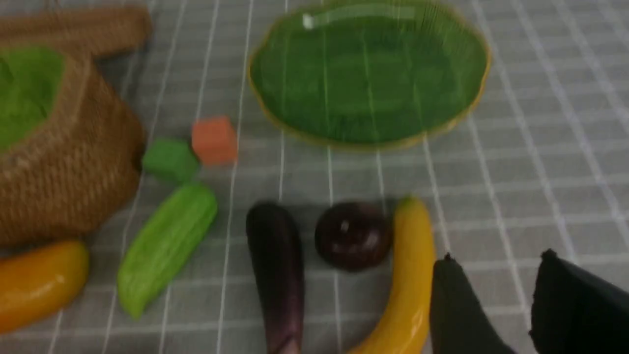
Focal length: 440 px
In camera coordinates, the spot at <605, 103> has a depth of 18.1 inches.
As the crow flies, the spot at <610, 72> to the spot at <431, 123> is 8.5 inches.
Of the spot at <595, 229> and the spot at <610, 72>, the lower depth value goes to the spot at <595, 229>.
Between the spot at <46, 198> and the spot at <246, 113>, the lens is nearest to the spot at <46, 198>.
The distance from the camera to the spot at <431, 123> comes out to 17.5 inches.
The straight-line distance between the spot at <605, 103> and the spot at <305, 21> is 13.4 inches.
The estimated distance from the spot at <46, 198> to the spot at <595, 229> is 18.3 inches.
The camera is separated from the spot at <305, 21> by 21.0 inches.
